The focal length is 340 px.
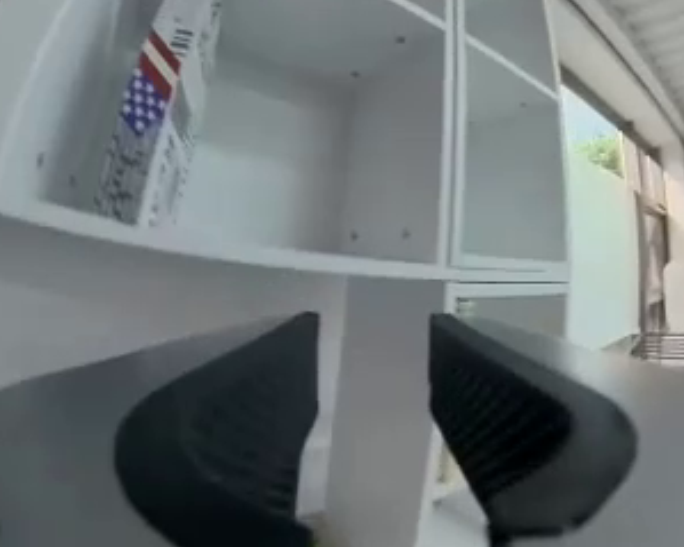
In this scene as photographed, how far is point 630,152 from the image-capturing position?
7.706 ft

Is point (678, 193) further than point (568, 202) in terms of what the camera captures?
Yes

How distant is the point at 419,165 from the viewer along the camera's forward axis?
39.5 cm

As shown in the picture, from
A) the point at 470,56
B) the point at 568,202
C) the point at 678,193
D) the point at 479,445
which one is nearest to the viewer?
the point at 479,445

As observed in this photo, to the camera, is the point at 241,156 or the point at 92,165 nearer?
the point at 92,165

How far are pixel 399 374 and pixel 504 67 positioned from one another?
0.46 meters

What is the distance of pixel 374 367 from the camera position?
19.10 inches

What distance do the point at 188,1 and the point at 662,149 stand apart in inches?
176.80

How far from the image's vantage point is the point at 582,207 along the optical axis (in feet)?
5.99

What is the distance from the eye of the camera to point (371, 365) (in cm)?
49.1

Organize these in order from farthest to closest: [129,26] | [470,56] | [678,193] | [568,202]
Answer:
[678,193] → [568,202] → [470,56] → [129,26]

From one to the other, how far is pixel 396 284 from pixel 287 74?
1.227ft

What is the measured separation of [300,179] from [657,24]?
2697mm

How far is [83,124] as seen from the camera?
1.029ft

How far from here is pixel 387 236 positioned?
0.45 metres

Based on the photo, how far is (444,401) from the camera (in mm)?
105

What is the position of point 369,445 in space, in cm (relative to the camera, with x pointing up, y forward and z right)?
(-24.2, 49.6, 3.5)

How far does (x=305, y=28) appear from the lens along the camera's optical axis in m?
0.38

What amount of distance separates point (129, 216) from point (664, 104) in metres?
3.64

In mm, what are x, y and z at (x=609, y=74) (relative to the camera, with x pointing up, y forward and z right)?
(1214, 1662, 1837)

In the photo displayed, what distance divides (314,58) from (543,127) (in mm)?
422

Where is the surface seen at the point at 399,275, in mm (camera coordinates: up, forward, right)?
(-3, 342, 55)

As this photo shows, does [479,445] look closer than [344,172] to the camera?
Yes
